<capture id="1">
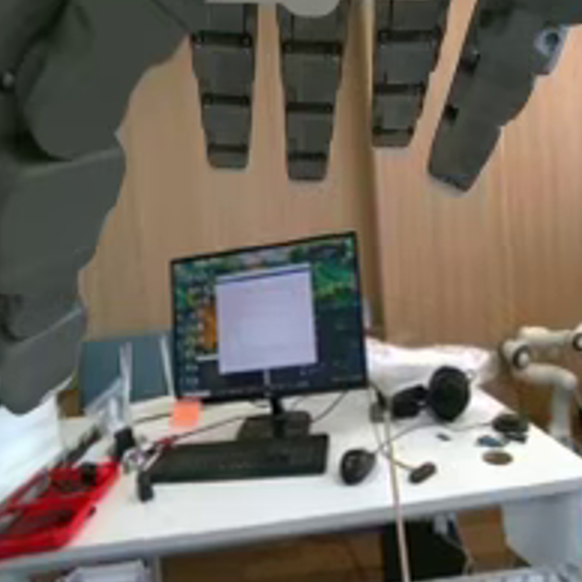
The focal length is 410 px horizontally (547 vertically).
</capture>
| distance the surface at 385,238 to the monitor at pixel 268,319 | 155 cm |
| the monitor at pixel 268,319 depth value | 112 cm |
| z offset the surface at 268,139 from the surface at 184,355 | 159 cm |
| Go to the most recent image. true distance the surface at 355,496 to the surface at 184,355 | 58 cm |
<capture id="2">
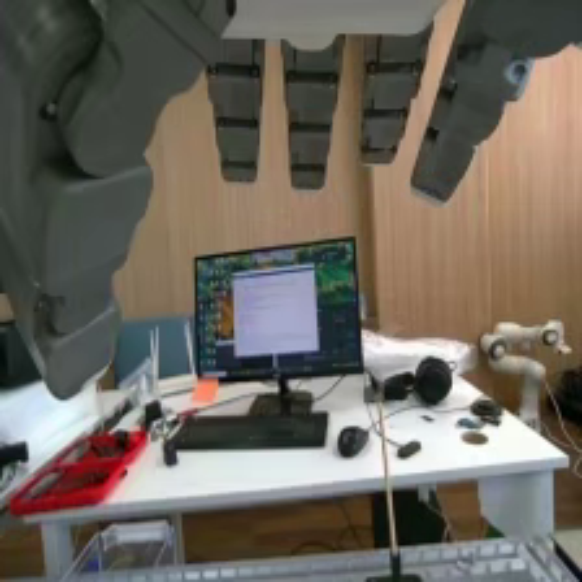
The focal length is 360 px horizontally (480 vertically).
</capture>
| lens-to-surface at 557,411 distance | 259 cm |
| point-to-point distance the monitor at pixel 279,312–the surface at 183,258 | 183 cm |
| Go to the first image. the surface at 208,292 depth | 115 cm |
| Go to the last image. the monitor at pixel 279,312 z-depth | 112 cm |
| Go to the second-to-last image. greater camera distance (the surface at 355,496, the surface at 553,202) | the surface at 553,202 |
